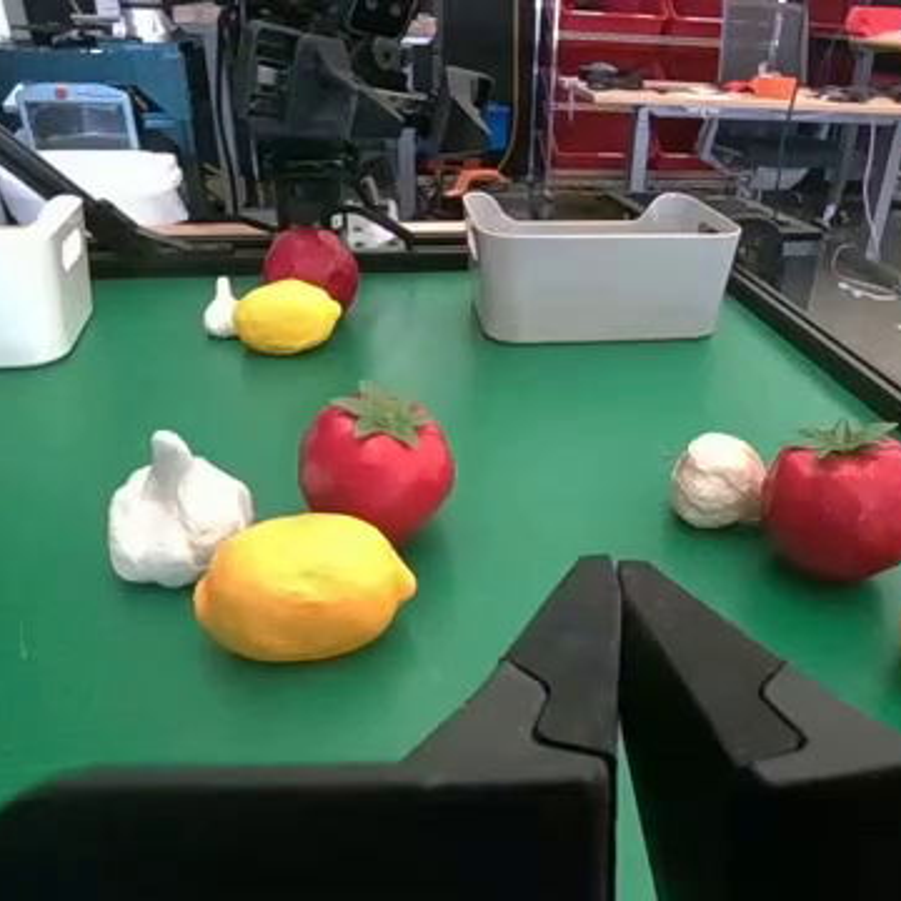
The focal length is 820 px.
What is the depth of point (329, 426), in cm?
35.1
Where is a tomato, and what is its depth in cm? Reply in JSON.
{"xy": [374, 449], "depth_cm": 34.2}
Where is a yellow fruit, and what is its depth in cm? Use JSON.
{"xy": [306, 586], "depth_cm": 28.8}
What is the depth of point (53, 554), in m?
0.354
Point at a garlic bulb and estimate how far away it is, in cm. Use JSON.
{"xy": [719, 474], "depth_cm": 37.9}
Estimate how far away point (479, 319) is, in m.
0.638
